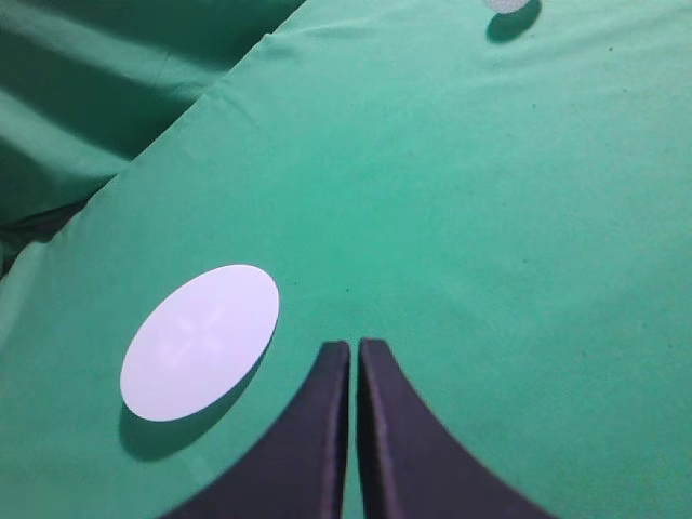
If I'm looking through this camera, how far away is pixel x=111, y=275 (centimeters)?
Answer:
50.3 cm or so.
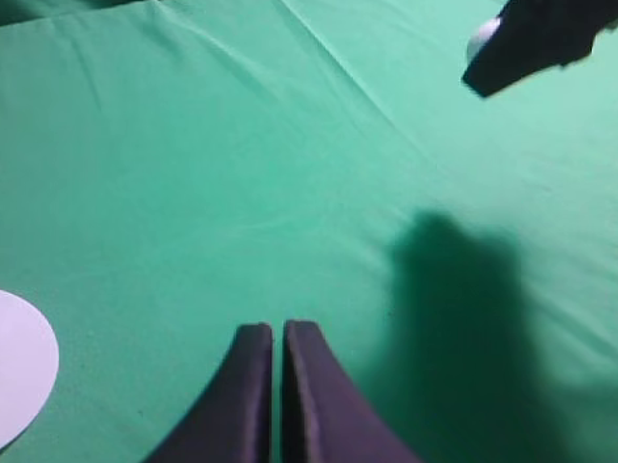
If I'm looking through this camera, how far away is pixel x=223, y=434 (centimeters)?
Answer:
8.1 cm or so.
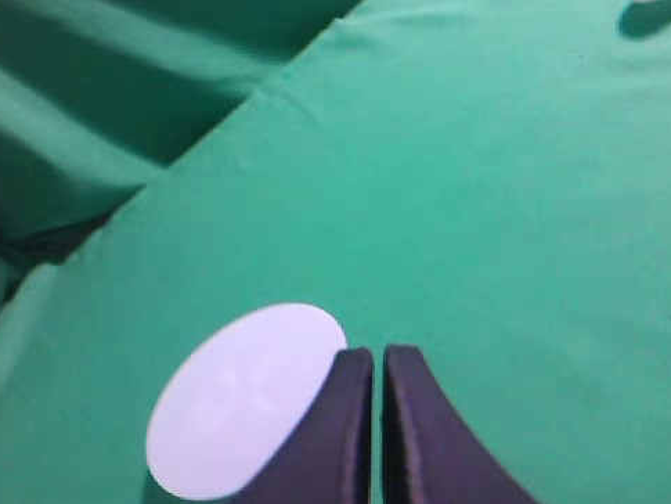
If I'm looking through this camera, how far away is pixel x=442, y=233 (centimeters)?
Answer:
36.5 cm or so.
